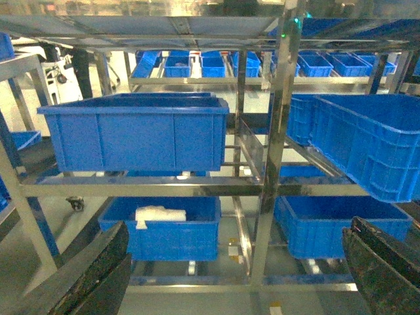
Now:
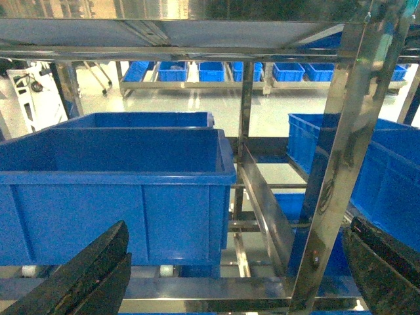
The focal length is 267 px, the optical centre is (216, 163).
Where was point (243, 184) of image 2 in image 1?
[239, 145]
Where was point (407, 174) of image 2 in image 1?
[339, 114]
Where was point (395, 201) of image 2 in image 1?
[334, 134]
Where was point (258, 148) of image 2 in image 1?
[251, 121]
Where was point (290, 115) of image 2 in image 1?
hidden
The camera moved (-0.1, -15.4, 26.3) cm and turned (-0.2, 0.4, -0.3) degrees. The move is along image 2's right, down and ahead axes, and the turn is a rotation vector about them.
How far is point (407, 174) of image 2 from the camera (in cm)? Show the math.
In image 1: (339, 114)
Lens distortion: small
Corrected for the turn = (339, 114) rotated by (0.2, -0.4, 0.3) degrees = (337, 114)
Shift in x = 337 - 407 = -70 px
Pixels from centre = 337 - 216 = 121 px
Depth = (focal length * move right - pixels from centre * move ahead) / shift = (267 * (-0.1) - 121 * 26.3) / (-70) = (-26.7 - 3182.3) / (-70) = -3209 / (-70) = 45.8 cm
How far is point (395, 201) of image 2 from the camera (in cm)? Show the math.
In image 1: (334, 134)
Lens distortion: small
Corrected for the turn = (334, 134) rotated by (0.2, -0.4, 0.3) degrees = (332, 134)
Shift in y = 134 - 201 = -67 px
Pixels from centre = 134 - 163 = -29 px
Depth = (focal length * move down - pixels from centre * move ahead) / shift = (267 * (-15.4) - (-29) * 26.3) / (-67) = (-4111.8 - (-762.7)) / (-67) = -3349.1 / (-67) = 50.0 cm
